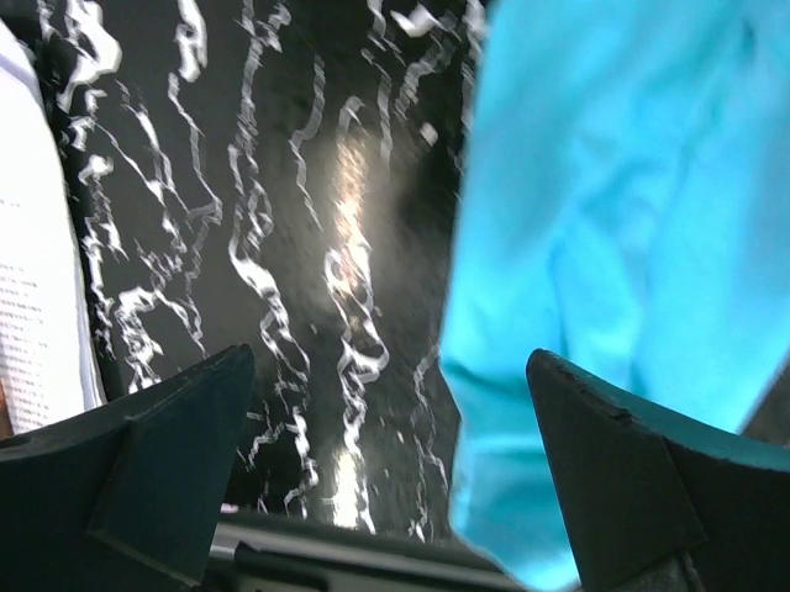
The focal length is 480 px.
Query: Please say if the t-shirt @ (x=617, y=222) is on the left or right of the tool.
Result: Right
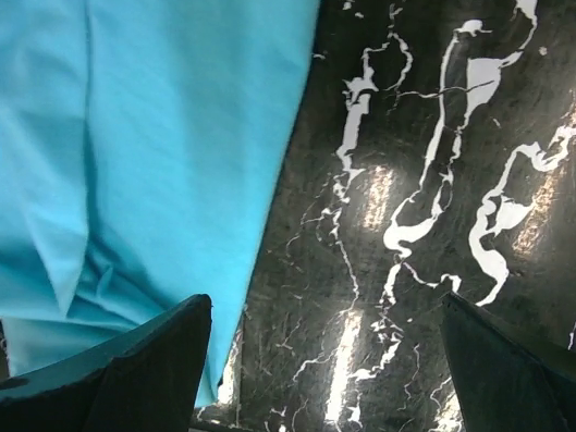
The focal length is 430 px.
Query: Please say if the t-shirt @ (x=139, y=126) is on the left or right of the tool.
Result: Left
